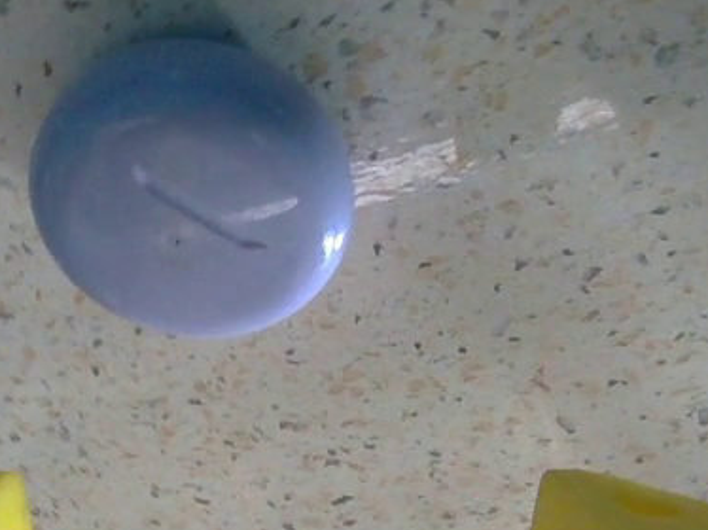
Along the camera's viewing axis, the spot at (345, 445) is 0.166 m out.
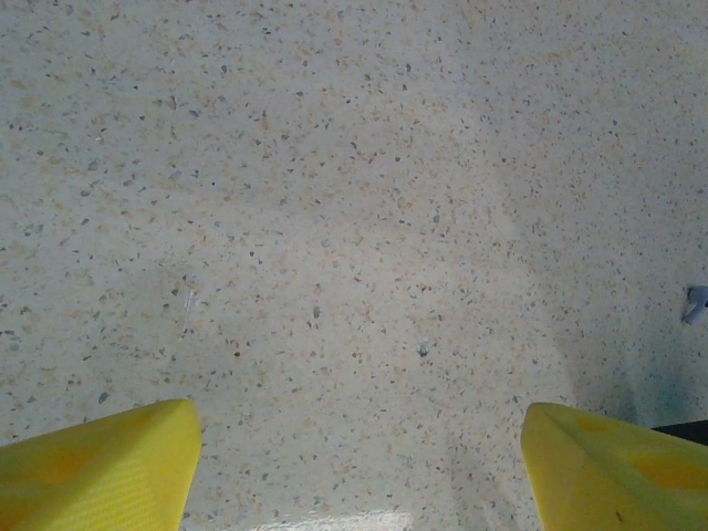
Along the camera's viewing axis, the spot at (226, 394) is 0.190 m out.
